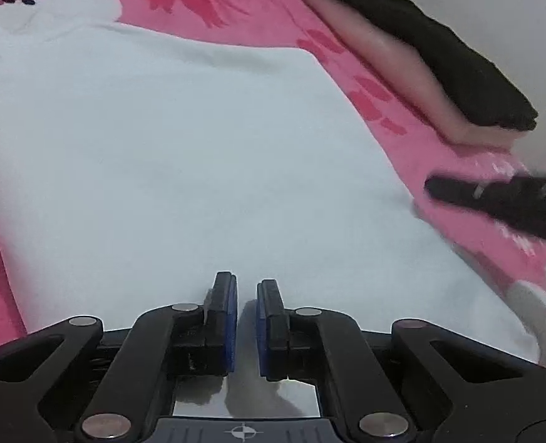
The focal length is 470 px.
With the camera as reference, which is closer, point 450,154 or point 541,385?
point 541,385

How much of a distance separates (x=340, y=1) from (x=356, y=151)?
333 mm

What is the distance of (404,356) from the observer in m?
0.091

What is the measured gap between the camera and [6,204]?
5.67 inches

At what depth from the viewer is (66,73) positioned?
191 mm

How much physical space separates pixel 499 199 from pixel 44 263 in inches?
9.08

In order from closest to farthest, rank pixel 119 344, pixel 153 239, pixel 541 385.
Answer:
1. pixel 541 385
2. pixel 119 344
3. pixel 153 239

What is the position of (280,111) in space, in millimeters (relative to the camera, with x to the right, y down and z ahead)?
(5, -64, 268)

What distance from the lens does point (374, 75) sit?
51.4cm

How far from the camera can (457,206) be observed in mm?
274

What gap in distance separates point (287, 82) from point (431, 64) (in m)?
0.243

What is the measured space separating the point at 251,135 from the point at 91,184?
0.091 m

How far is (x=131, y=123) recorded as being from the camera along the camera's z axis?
0.197 meters

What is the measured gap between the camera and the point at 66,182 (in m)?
0.159

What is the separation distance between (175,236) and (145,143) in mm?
50

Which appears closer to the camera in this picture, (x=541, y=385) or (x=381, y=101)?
(x=541, y=385)

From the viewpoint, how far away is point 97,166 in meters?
0.173

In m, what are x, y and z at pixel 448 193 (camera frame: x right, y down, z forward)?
(0.108, -0.016, 0.275)

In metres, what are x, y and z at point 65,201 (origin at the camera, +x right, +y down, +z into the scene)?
(-0.073, -0.006, 0.154)

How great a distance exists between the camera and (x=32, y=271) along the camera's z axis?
5.29 inches

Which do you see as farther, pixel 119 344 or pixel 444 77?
pixel 444 77

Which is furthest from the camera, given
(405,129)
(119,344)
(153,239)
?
(405,129)
